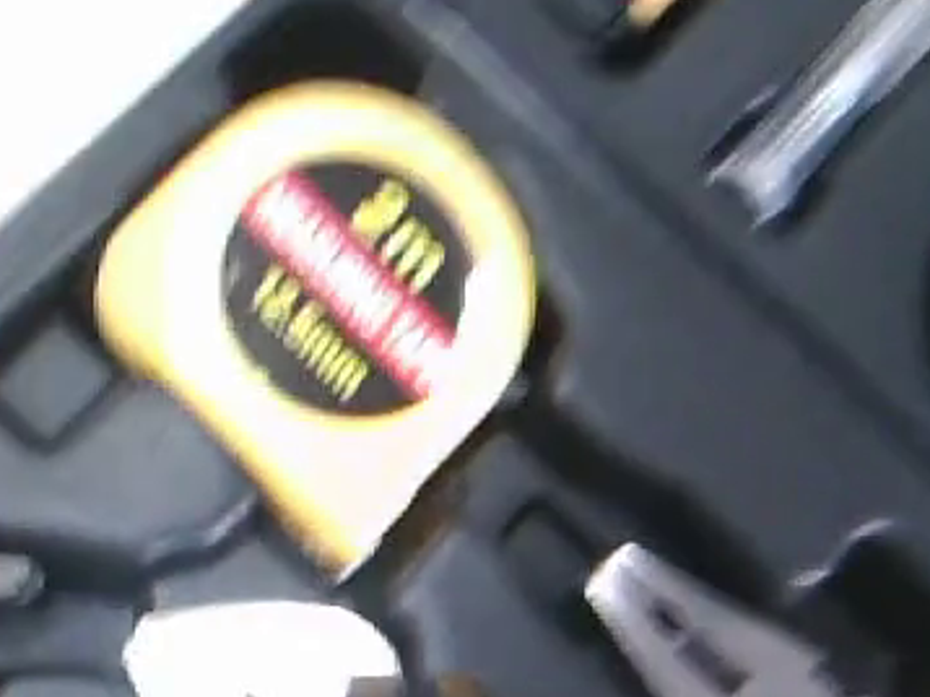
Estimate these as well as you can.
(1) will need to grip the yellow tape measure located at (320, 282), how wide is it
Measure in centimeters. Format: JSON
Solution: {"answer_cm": 5.8}
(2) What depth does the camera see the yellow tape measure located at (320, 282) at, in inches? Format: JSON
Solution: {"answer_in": 7.4}
